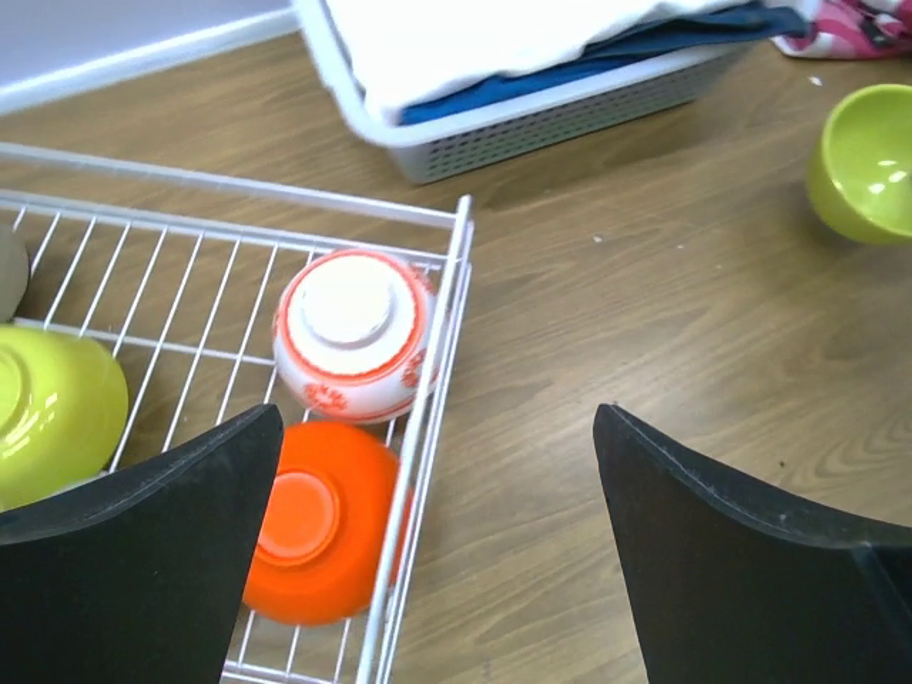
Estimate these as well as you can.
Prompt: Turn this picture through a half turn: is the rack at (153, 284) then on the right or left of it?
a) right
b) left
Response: a)

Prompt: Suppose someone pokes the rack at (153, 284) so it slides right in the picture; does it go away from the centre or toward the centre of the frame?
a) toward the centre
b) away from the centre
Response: a)

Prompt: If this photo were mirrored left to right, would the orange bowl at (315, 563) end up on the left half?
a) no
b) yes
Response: a)

